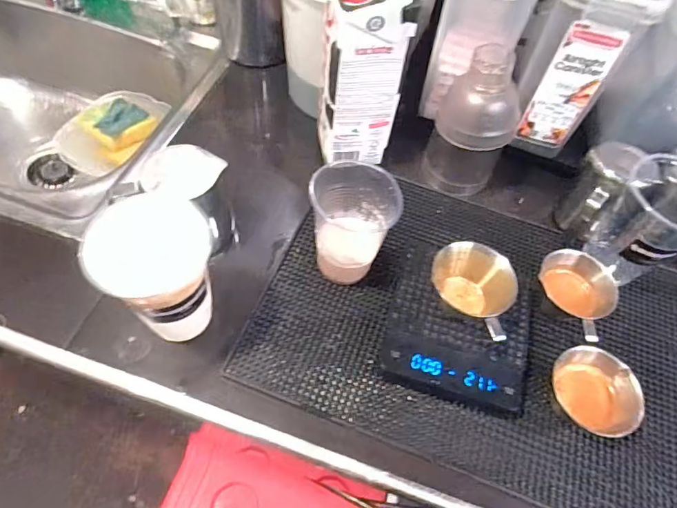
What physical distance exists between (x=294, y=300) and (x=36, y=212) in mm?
307

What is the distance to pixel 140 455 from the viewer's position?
118.8cm

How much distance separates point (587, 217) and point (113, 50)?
818 mm

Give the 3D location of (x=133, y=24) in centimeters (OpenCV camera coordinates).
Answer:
(-35.4, -39.6, 80.1)

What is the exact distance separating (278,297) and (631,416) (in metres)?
0.33

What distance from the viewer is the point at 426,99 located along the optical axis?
23.09 inches

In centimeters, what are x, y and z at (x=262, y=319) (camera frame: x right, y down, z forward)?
(-7.4, 6.4, 44.9)

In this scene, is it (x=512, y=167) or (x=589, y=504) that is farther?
(x=512, y=167)

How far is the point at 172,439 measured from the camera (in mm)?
1204

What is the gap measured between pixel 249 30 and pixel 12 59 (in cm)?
48.1

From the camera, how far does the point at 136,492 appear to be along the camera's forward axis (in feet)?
3.75

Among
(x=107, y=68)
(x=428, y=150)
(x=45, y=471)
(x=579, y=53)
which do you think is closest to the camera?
(x=579, y=53)

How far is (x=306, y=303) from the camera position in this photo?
18.27 inches

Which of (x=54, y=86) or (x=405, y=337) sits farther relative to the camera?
(x=54, y=86)

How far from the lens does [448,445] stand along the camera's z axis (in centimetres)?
40.2

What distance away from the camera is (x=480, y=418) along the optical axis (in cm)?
41.5

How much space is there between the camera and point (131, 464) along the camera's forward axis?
3.864 feet

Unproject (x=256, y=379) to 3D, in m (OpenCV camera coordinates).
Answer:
(-0.075, 0.113, 0.420)

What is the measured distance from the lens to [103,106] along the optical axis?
0.72 metres

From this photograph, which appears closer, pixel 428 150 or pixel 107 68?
pixel 428 150

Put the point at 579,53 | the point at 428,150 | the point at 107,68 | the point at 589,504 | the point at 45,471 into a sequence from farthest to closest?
the point at 45,471 > the point at 107,68 > the point at 428,150 > the point at 579,53 > the point at 589,504

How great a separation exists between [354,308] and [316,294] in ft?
0.13

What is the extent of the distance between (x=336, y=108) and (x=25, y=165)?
0.59 m
